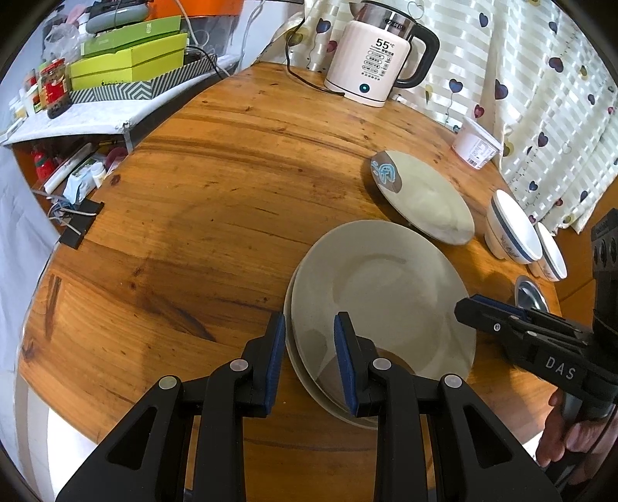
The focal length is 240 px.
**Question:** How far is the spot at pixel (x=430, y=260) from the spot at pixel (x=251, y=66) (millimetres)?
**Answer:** Somewhere around 578 millimetres.

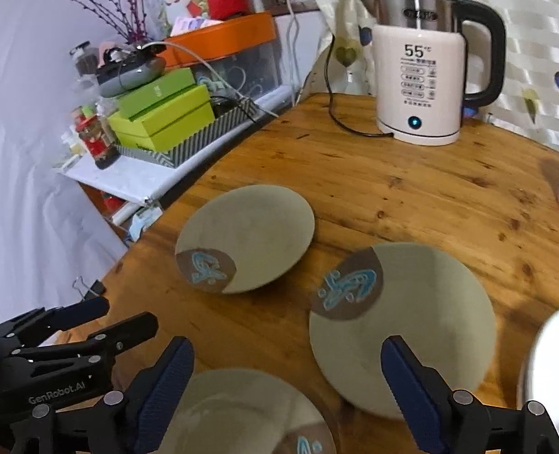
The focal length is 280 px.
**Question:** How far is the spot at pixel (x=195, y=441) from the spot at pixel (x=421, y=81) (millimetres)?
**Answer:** Somewhere around 469 millimetres.

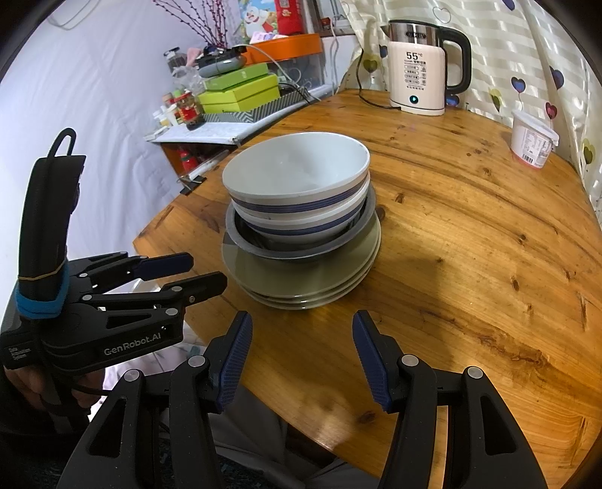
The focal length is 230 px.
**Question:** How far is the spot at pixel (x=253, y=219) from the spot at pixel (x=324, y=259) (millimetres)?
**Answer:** Somewhere around 66 millimetres.

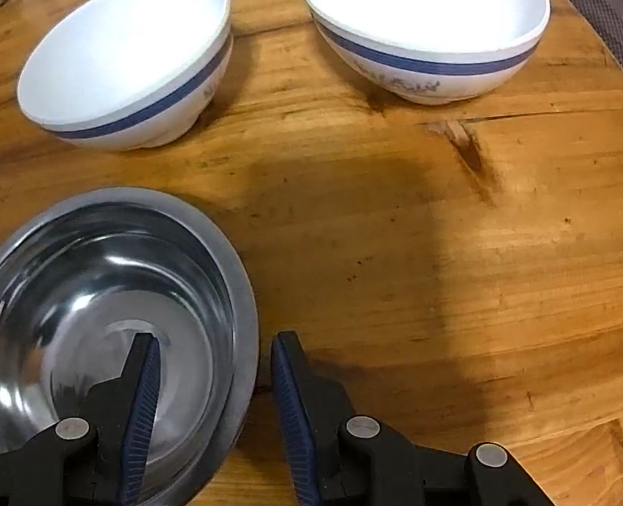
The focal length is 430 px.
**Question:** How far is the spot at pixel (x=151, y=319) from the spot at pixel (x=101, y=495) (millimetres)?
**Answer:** Somewhere around 110 millimetres.

